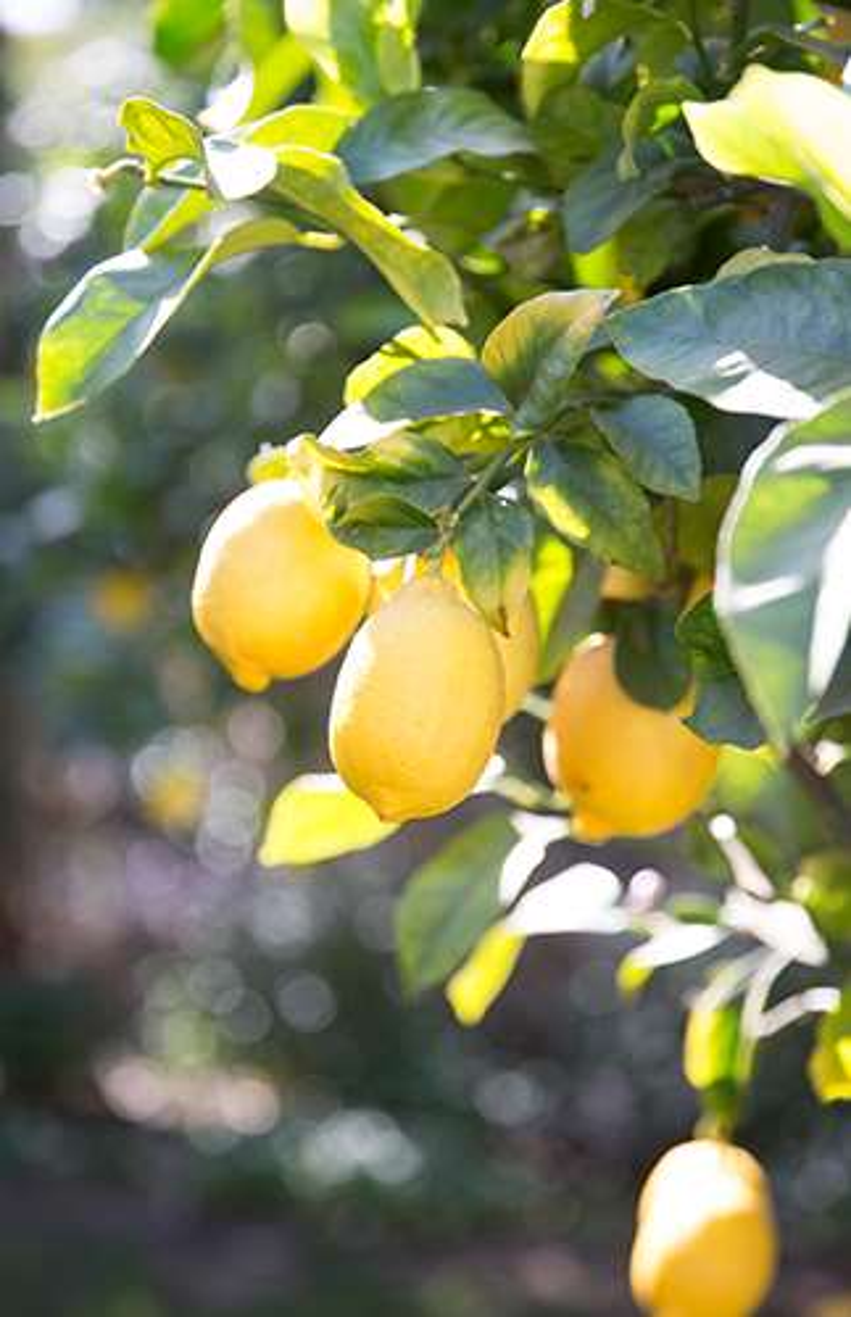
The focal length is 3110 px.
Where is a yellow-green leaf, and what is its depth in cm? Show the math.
Position in the image: (320, 823)
Endpoints: (264, 836), (393, 825)
Size in pixels = sqrt((393 - 264)**2 + (836 - 825)**2) = 129 px
Real size ~ 5.4 cm
Depth = focal length * real size / size in pixels = 3110 * 5.4 / 129 = 130.2 cm
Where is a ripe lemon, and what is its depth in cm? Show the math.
Position in the image: (417, 704)
Endpoints: (396, 820), (441, 580)
Size in pixels = sqrt((441 - 396)**2 + (820 - 580)**2) = 244 px
Real size ~ 7.5 cm
Depth = focal length * real size / size in pixels = 3110 * 7.5 / 244 = 95.6 cm
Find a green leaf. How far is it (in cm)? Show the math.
Position in the image: (130, 312)
Endpoints: (38, 380), (283, 219)
Size in pixels = sqrt((283 - 38)**2 + (380 - 219)**2) = 293 px
Real size ~ 9.6 cm
Depth = focal length * real size / size in pixels = 3110 * 9.6 / 293 = 101.9 cm
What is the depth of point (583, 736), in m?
1.159
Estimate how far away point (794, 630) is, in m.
0.783
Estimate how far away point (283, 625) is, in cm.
101.5
